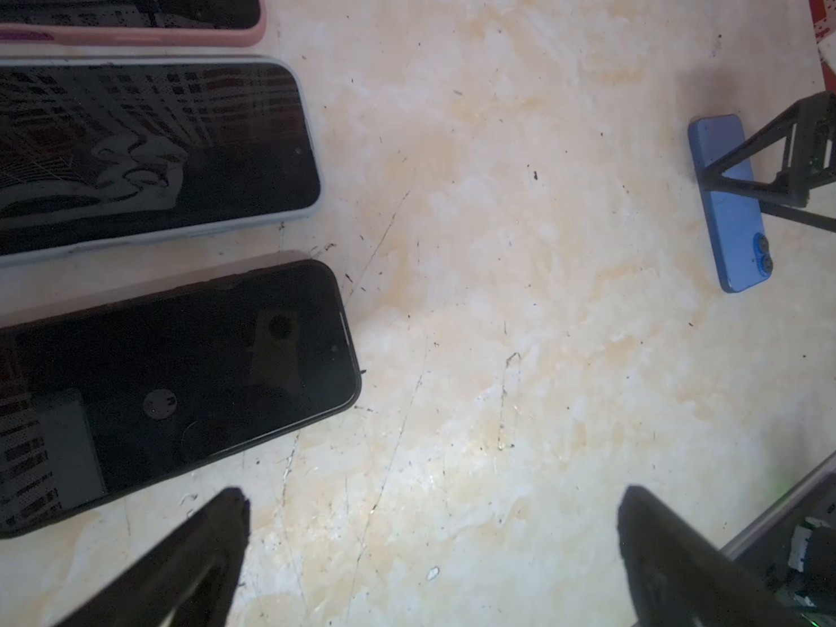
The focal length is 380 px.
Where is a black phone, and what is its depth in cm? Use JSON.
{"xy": [91, 402], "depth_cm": 15.5}
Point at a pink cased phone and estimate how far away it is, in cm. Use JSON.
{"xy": [95, 3], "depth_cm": 16.4}
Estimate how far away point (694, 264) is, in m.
0.32
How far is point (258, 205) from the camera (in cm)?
18.3
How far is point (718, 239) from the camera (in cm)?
33.0
